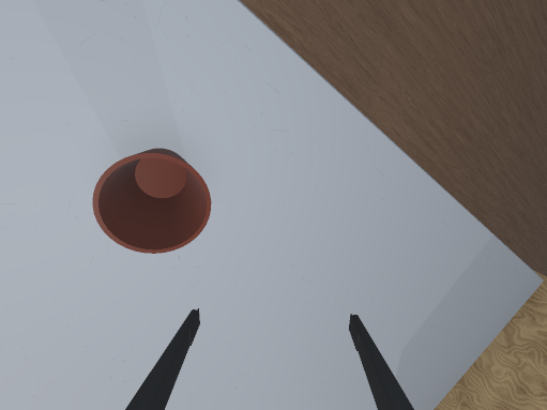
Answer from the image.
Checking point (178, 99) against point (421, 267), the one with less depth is point (178, 99).
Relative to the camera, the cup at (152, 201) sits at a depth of 228 millimetres.
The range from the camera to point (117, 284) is 259 millimetres.
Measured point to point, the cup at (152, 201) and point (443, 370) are 748 millimetres apart.
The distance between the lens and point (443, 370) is 607 millimetres.
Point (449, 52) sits 1253 millimetres from the camera.
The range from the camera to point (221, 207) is 266 millimetres.
